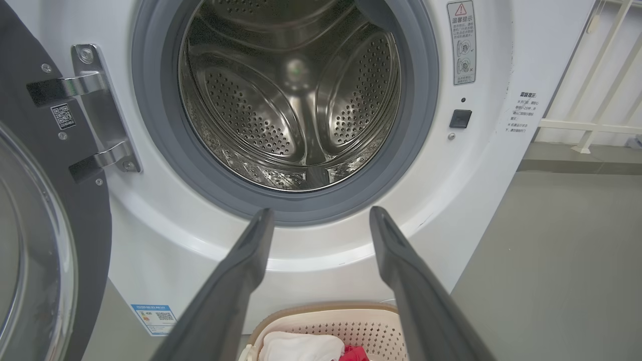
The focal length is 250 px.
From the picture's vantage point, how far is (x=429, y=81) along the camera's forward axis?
11.50 inches

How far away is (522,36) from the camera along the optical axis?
0.814 ft

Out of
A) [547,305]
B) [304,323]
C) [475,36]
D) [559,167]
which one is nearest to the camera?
[475,36]

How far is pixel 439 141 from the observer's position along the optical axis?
1.101ft

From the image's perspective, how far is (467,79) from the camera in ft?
0.95

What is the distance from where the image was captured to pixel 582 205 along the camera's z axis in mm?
1121

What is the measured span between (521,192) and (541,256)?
460 millimetres

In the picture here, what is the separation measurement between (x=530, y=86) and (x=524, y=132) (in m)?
0.06

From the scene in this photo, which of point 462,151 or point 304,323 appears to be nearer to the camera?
point 462,151

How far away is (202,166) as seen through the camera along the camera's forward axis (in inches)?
14.84

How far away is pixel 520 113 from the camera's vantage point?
290mm

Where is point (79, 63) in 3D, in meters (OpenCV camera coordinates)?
(-0.282, -0.147, 0.260)

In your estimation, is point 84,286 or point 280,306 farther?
point 280,306

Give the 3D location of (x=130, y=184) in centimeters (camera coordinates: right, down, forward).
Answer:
(-29.3, -1.0, 35.5)

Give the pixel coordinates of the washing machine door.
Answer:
(40, 240)

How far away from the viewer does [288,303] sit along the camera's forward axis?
18.84 inches

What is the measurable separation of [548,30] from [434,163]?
0.19 metres

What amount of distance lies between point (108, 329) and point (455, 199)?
2.637 feet
